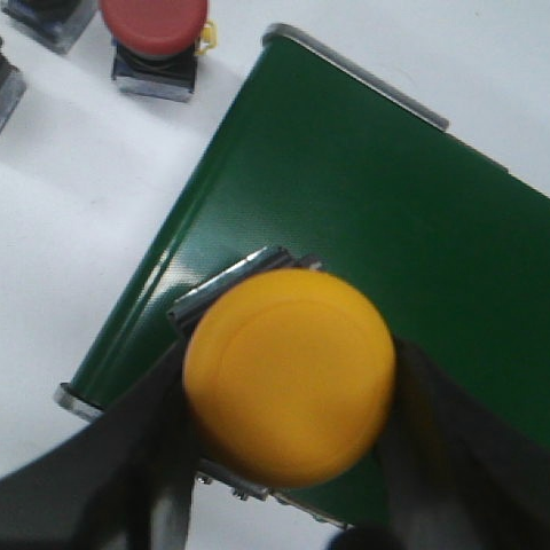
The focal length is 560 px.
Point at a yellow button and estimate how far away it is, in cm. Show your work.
Location: (289, 363)
Endpoints: (279, 486), (297, 270)
Size in the image = sqrt((297 - 279)^2 + (486 - 270)^2) = 217 px
Physical size ≈ 4.0 cm
Distance from the camera = focal length * physical size / size in the image = 560 * 4.0 / 217 = 10.3 cm
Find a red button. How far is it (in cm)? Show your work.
Location: (151, 28)
Endpoints: (109, 28), (202, 28)
Size in the image = 202 - 109 = 93 px
Physical size ≈ 3.2 cm
Distance from the camera = focal length * physical size / size in the image = 560 * 3.2 / 93 = 19.3 cm
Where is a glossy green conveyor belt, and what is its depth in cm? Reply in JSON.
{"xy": [528, 304], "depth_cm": 23.0}
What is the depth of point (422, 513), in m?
0.094
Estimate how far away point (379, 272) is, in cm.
21.7
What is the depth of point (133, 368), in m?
0.194
